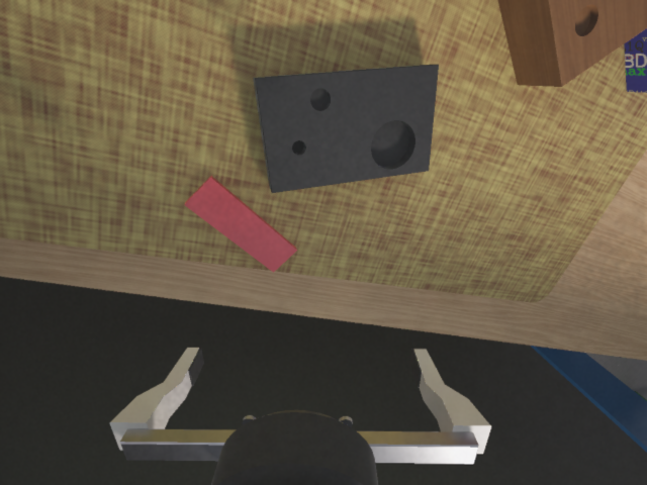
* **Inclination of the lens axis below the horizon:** 59°
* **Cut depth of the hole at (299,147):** 0.3 inches
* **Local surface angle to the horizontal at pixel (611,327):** 0°
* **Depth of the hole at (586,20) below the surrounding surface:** 0.2 inches
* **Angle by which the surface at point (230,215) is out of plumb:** 90°
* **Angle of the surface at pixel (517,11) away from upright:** 0°
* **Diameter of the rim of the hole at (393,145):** 1.2 inches
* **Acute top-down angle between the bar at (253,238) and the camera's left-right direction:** 49°
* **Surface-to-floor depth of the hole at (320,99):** 0.2 inches
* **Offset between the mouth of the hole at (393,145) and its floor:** 0.3 inches
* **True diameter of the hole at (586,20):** 0.6 inches
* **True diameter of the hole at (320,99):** 0.5 inches
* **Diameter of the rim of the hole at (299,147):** 0.3 inches
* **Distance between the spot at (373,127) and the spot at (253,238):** 4.3 inches
